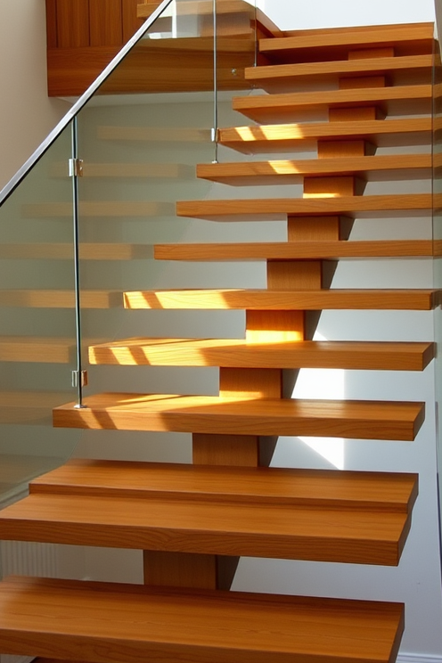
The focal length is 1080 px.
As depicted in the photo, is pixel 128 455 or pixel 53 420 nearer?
pixel 53 420

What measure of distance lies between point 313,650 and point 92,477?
99 cm

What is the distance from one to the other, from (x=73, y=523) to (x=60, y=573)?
2.82 metres

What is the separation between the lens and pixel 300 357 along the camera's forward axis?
3118mm

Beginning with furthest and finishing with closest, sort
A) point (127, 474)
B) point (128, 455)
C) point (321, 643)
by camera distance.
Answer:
point (128, 455), point (127, 474), point (321, 643)

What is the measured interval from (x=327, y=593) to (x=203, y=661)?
303 cm

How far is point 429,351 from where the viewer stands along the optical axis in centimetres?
317

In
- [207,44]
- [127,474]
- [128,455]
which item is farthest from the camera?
[128,455]

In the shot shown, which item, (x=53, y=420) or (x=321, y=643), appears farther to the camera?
(x=53, y=420)

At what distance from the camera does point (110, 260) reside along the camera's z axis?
3.32 m

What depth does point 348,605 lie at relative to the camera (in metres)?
2.57

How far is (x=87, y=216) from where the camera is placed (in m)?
3.19

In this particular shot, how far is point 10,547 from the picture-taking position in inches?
187

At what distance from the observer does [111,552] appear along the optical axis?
573cm

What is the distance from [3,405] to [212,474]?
2.03ft

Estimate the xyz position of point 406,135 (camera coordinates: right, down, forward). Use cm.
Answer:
(66, -69, 386)

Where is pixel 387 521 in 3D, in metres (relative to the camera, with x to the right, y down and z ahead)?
(0.40, 0.46, 2.60)

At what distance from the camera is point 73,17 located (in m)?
5.01

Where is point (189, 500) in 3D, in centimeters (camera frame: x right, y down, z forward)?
(-8, 45, 284)

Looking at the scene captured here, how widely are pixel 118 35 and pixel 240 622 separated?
3117 millimetres

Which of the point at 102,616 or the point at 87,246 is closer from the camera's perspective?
the point at 102,616

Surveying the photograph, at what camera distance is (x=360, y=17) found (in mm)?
5631

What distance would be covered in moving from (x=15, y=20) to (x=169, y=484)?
2.63 m
